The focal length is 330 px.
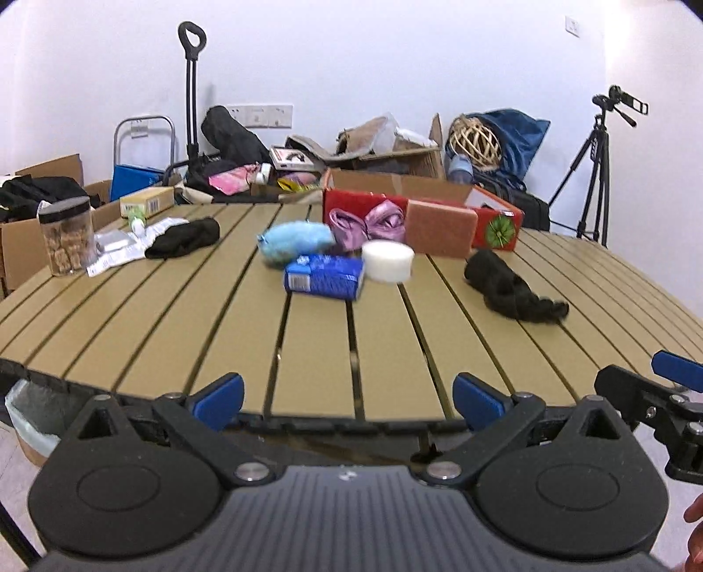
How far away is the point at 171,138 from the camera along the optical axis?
1022 mm

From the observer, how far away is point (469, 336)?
0.28m

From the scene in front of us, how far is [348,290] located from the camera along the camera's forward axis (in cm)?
31.9

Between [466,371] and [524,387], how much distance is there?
51 mm

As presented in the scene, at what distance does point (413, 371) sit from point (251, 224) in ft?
1.31

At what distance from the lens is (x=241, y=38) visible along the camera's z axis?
890 millimetres

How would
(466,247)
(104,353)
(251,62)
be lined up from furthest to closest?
1. (251,62)
2. (466,247)
3. (104,353)

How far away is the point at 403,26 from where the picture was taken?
2.964 ft

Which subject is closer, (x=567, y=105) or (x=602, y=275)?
(x=602, y=275)

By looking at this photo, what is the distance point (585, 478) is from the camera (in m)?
0.05

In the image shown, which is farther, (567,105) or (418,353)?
(567,105)

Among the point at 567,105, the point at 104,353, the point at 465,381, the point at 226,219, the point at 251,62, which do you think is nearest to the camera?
the point at 465,381

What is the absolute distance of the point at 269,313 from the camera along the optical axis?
0.30 meters

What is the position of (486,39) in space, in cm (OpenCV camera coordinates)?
(53.9, -100.6, 92.0)

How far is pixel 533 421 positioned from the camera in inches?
3.01

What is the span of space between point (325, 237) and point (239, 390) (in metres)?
0.26

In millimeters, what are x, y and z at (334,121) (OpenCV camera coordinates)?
(-55, -635, 1085)

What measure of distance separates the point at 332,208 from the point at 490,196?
0.34m

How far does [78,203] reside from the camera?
12.37 inches

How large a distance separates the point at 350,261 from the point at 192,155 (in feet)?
2.65

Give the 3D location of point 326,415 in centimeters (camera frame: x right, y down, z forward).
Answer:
(-1.5, 7.6, 19.9)

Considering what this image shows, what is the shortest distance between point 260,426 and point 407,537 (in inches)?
6.44

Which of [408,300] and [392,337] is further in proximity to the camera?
[408,300]
